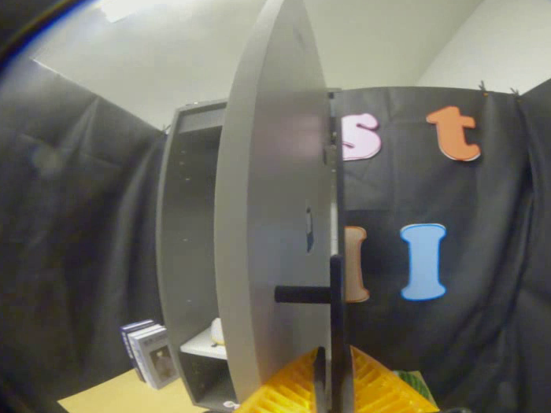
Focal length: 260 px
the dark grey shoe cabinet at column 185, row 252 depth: 576 mm.
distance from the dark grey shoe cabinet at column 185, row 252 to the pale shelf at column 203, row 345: 245 mm.
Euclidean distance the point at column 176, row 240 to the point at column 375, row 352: 797 mm.
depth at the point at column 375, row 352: 740 mm.
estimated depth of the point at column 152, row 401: 526 mm.
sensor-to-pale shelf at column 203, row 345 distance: 481 mm.
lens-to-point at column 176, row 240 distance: 546 mm.
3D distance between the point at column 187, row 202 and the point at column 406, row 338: 847 mm.
